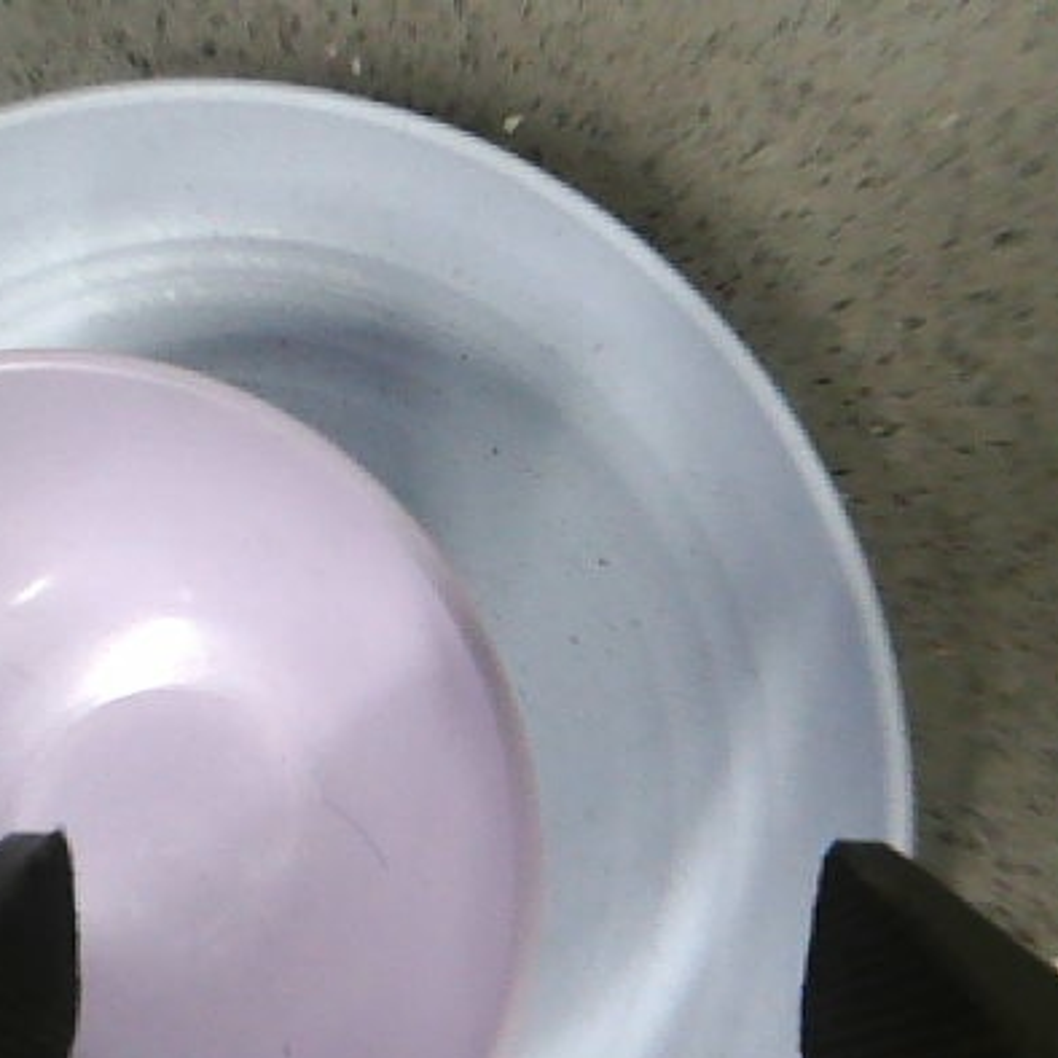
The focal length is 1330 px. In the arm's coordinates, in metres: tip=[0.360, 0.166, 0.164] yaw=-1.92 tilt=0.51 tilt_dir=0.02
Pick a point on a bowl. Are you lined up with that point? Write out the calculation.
Bowl: pixel (81, 592)
Spot straight below the gripper: (515, 886)
Error right in the image: about -0.079 m
Error up in the image: about 0.041 m
Image right, in the arm's axes = (cos(yaw), sin(yaw)) = (cos(-1.92), sin(-1.92)) = (-0.342, -0.940)
Image up, in the arm's axes = (-sin(yaw), cos(yaw)) = (0.940, -0.342)
Move = error right * image right + error up * image up = -0.079 * (-0.342, -0.940) + 0.041 * (0.940, -0.342) = (0.066, 0.060) m
Target = tip + move = (0.360, 0.166) + (0.066, 0.060) = (0.426, 0.226) m
Length of the move = sqrt(0.066^2 + 0.060^2) = 0.089 m
Lined up (within 0.02 m)? 0.089 >= 0.02, so no
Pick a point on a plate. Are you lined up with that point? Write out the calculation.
Plate: pixel (331, 253)
Spot straight below the gripper: (515, 886)
Error right in the image: about -0.037 m
Error up in the image: about 0.097 m
Image right, in the arm's axes = (cos(yaw), sin(yaw)) = (cos(-1.92), sin(-1.92)) = (-0.342, -0.940)
Image up, in the arm's axes = (-sin(yaw), cos(yaw)) = (0.940, -0.342)
Move = error right * image right + error up * image up = -0.037 * (-0.342, -0.940) + 0.097 * (0.940, -0.342) = (0.104, 0.002) m
Target = tip + move = (0.360, 0.166) + (0.104, 0.002) = (0.464, 0.168) m
Length of the move = sqrt(0.104^2 + 0.002^2) = 0.104 m
Lined up (within 0.02 m)? 0.104 >= 0.02, so no
